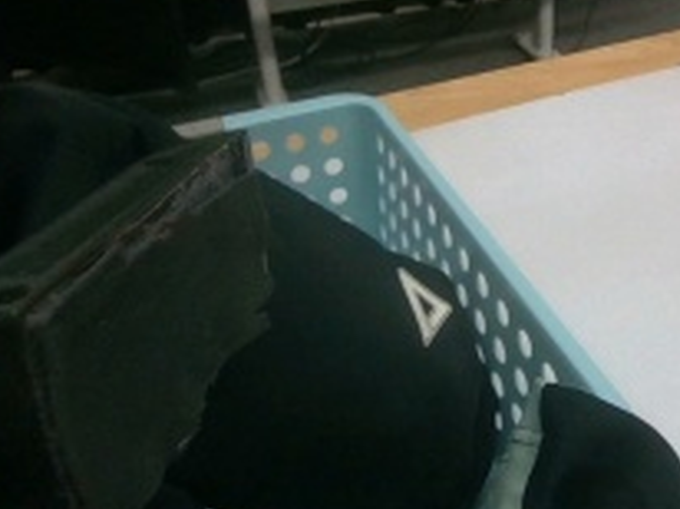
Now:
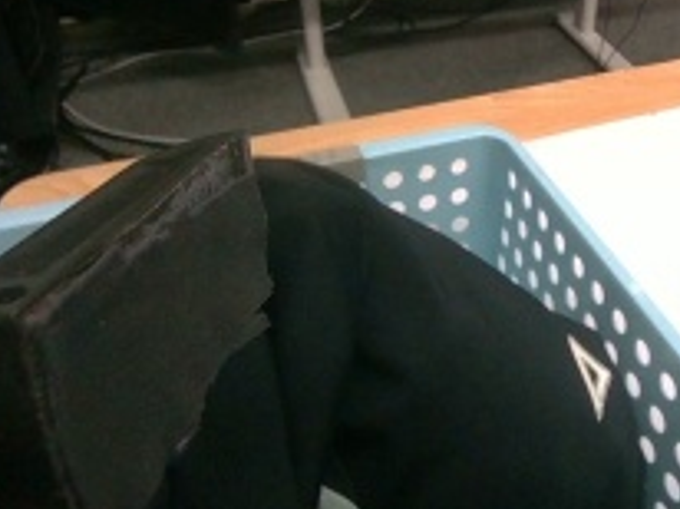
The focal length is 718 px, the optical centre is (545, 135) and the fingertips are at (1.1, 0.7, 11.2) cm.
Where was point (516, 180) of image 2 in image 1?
[383, 144]
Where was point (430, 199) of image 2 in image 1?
[303, 170]
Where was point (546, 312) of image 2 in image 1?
[383, 251]
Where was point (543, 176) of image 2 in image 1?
[402, 135]
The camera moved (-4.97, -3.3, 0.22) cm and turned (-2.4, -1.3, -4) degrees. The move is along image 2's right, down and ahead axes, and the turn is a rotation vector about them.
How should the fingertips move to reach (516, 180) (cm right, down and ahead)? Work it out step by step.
In image 1: (383, 144)
Lens distortion: small
With the camera's turn undone = (383, 144) rotated by (2.4, 1.3, 4) degrees = (401, 103)
Disparity in x = 401 - 516 = -115 px
Pixels from centre = 401 - 545 = -144 px
Depth = (focal length * move right - pixels from centre * move ahead) / disparity = (718 * (-4.97) - (-144) * 0.22) / (-115) = (-3568.46 - (-31.68)) / (-115) = -3536.78 / (-115) = 30.8 cm
Right of the camera = (x - centre x) * depth / focal length = (516 - 545) * 30.8 / 718 = -1.2 cm
Down from the camera = (y - centre y) * depth / focal length = (180 - 135) * 30.8 / 718 = 1.9 cm
From the fingertips = (right, down, depth) - fingertips = (-1.2, 1.9, 30.8) - (1.1, 0.7, 11.2) = (-2.3, 1.2, 19.6) cm
If I closed now, would that point be between the fingertips? no
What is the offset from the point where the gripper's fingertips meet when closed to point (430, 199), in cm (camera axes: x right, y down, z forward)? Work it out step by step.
In image 1: (303, 170)
Lens distortion: small
With the camera's turn undone = (303, 170) rotated by (2.4, 1.3, 4) degrees = (320, 124)
Disparity in x = 320 - 430 = -110 px
Pixels from centre = 320 - 545 = -225 px
Depth = (focal length * move right - pixels from centre * move ahead) / disparity = (718 * (-4.97) - (-225) * 0.22) / (-110) = (-3568.46 - (-49.5)) / (-110) = -3518.96 / (-110) = 32.0 cm
Right of the camera = (x - centre x) * depth / focal length = (430 - 545) * 32.0 / 718 = -5.1 cm
Down from the camera = (y - centre y) * depth / focal length = (199 - 135) * 32.0 / 718 = 2.9 cm
From the fingertips = (right, down, depth) - fingertips = (-5.1, 2.9, 32.0) - (1.1, 0.7, 11.2) = (-6.2, 2.2, 20.8) cm
If I closed now, would that point be between the fingertips? no
